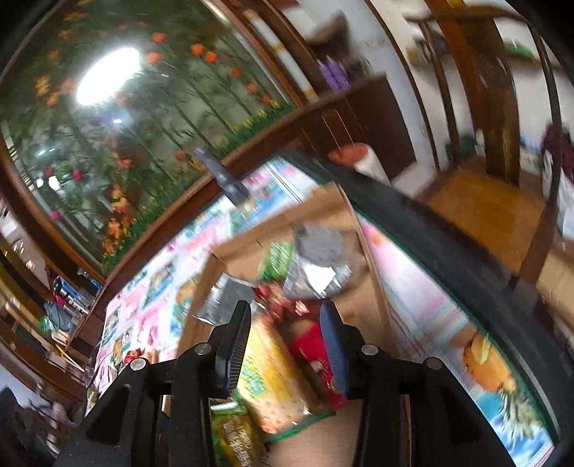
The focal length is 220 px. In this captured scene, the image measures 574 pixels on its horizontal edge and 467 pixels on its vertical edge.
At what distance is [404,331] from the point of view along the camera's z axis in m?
0.134

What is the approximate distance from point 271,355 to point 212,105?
136.2cm

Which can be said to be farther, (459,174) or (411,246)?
(459,174)

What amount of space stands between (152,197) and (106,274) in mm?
679

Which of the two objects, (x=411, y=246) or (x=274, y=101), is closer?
(x=411, y=246)

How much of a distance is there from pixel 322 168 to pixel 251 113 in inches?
41.44

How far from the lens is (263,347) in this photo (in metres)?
0.144

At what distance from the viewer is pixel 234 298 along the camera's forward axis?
0.217 meters

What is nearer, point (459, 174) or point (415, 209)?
point (415, 209)

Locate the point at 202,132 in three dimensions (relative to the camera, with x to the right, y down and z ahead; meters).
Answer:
(-0.495, -0.605, 1.161)

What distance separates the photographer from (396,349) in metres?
0.125

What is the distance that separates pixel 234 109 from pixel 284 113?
301 millimetres

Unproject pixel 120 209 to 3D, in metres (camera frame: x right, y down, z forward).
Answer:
(-1.021, -0.169, 1.089)

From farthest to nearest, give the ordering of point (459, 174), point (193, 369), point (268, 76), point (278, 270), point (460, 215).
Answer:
point (268, 76) → point (459, 174) → point (460, 215) → point (278, 270) → point (193, 369)

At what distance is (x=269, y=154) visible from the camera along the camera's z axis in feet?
4.096

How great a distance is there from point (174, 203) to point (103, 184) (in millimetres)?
511

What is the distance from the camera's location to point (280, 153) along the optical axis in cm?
58.2

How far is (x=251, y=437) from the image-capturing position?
9.8 centimetres

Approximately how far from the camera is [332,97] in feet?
3.642

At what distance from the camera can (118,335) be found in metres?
0.403

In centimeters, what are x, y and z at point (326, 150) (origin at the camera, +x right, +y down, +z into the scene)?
(24.7, -52.6, 133.0)

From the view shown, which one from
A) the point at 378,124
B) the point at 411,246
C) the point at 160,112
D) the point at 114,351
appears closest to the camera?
the point at 411,246

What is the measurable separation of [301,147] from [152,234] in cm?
105.1
